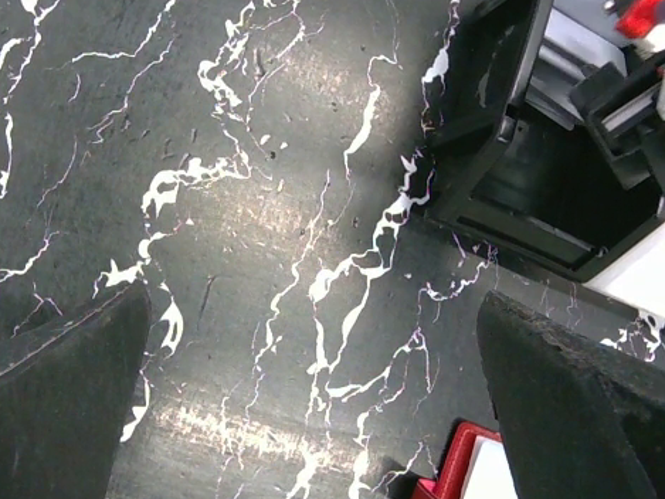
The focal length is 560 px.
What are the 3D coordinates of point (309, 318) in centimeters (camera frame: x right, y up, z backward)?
(-1.4, -4.1, -33.1)

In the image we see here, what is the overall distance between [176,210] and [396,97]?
15.5cm

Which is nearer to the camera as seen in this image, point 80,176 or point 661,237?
point 80,176

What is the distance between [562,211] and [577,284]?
0.054 meters

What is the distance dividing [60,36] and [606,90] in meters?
0.272

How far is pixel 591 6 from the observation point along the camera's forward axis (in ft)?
1.164

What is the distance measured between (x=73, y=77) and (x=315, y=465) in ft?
0.847

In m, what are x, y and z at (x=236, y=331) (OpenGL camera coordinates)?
(-0.055, -0.046, -0.317)

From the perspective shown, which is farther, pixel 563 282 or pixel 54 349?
pixel 563 282

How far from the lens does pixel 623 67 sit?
0.381 m

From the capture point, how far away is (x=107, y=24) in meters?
0.298

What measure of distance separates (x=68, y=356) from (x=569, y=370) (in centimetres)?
9.0

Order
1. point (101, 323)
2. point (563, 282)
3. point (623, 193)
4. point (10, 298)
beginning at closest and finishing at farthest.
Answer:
point (101, 323), point (10, 298), point (623, 193), point (563, 282)

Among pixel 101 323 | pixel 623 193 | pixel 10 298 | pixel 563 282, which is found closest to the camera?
pixel 101 323

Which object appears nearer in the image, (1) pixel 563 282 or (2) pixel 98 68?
(2) pixel 98 68

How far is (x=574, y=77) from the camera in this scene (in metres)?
0.370

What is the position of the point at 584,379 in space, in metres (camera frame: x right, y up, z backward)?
(0.041, -0.021, -0.091)

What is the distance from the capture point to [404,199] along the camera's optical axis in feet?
1.158

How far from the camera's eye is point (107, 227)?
0.296m

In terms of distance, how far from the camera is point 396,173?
0.351 meters

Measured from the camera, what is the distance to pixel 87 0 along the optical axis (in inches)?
11.62

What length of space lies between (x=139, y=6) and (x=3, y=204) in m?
0.131

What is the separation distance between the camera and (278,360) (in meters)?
0.324
